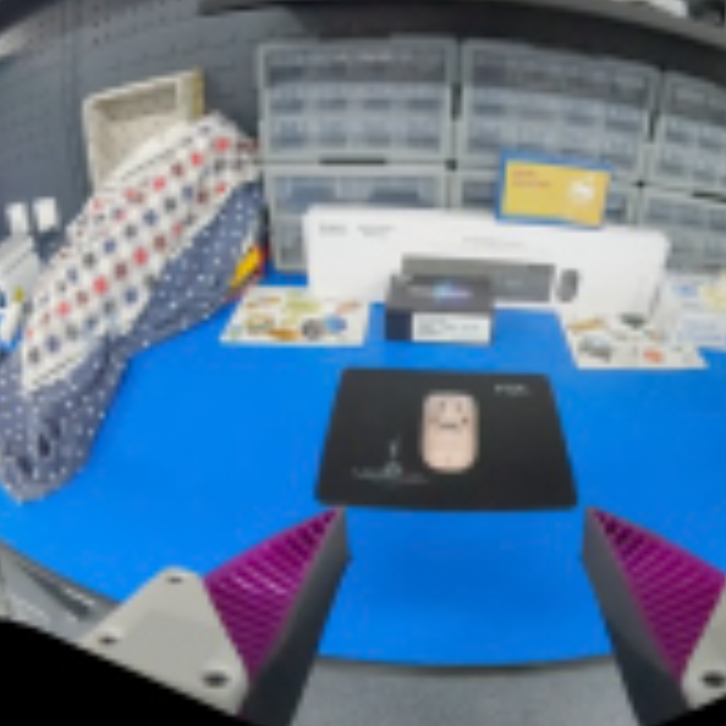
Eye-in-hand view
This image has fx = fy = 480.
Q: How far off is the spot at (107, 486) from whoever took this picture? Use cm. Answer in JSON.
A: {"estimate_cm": 48.1}
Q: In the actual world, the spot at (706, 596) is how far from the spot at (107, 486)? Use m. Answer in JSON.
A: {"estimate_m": 0.557}
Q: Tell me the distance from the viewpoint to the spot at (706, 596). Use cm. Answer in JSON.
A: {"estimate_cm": 7.8}
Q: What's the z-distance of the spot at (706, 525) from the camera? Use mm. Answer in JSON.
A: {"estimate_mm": 381}
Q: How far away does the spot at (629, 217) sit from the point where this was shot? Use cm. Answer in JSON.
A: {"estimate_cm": 63.8}
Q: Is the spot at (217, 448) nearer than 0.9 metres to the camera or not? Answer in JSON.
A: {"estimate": true}
